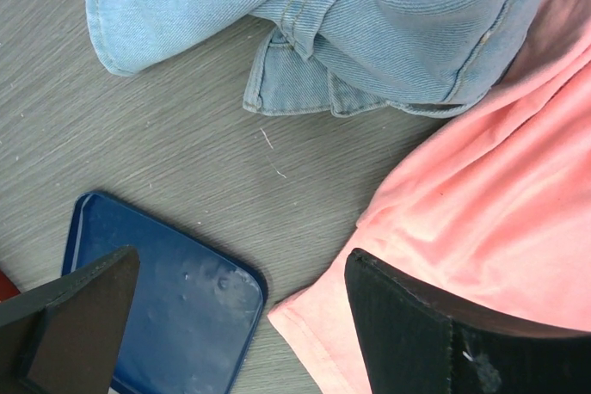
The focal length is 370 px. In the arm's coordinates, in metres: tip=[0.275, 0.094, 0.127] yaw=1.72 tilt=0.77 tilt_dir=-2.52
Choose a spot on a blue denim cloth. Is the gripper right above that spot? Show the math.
Blue denim cloth: pixel (355, 56)
Spot straight below the gripper: (309, 204)
Error right in the image ~ 0.036 m
Error up in the image ~ 0.082 m
Image right, in the arm's axes = (cos(yaw), sin(yaw)) = (cos(1.72), sin(1.72)) = (-0.149, 0.989)
Image up, in the arm's axes = (-sin(yaw), cos(yaw)) = (-0.989, -0.149)
Move = error right * image right + error up * image up = 0.036 * (-0.149, 0.989) + 0.082 * (-0.989, -0.149) = (-0.086, 0.023) m
Goal = tip + move = (0.275, 0.094) + (-0.086, 0.023) = (0.189, 0.117) m
Distance to move = sqrt((-0.086)**2 + 0.023**2) = 0.089 m
Lined up (within 0.02 m)? 0.089 >= 0.02, so no
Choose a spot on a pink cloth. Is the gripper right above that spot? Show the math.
Pink cloth: pixel (487, 218)
Spot straight below the gripper: (309, 204)
Error right in the image ~ 0.104 m
Error up in the image ~ 0.002 m
Image right, in the arm's axes = (cos(yaw), sin(yaw)) = (cos(1.72), sin(1.72)) = (-0.149, 0.989)
Image up, in the arm's axes = (-sin(yaw), cos(yaw)) = (-0.989, -0.149)
Move = error right * image right + error up * image up = 0.104 * (-0.149, 0.989) + 0.002 * (-0.989, -0.149) = (-0.017, 0.103) m
Goal = tip + move = (0.275, 0.094) + (-0.017, 0.103) = (0.258, 0.197) m
Distance to move = sqrt((-0.017)**2 + 0.103**2) = 0.104 m
Lined up (within 0.02 m)? 0.104 >= 0.02, so no
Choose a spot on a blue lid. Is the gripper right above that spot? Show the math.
Blue lid: pixel (198, 303)
Spot straight below the gripper: (309, 204)
Error right in the image ~ -0.089 m
Error up in the image ~ -0.090 m
Image right, in the arm's axes = (cos(yaw), sin(yaw)) = (cos(1.72), sin(1.72)) = (-0.149, 0.989)
Image up, in the arm's axes = (-sin(yaw), cos(yaw)) = (-0.989, -0.149)
Move = error right * image right + error up * image up = -0.089 * (-0.149, 0.989) + (-0.090) * (-0.989, -0.149) = (0.102, -0.075) m
Goal = tip + move = (0.275, 0.094) + (0.102, -0.075) = (0.377, 0.019) m
Distance to move = sqrt(0.102**2 + (-0.075)**2) = 0.127 m
Lined up (within 0.02 m)? 0.127 >= 0.02, so no
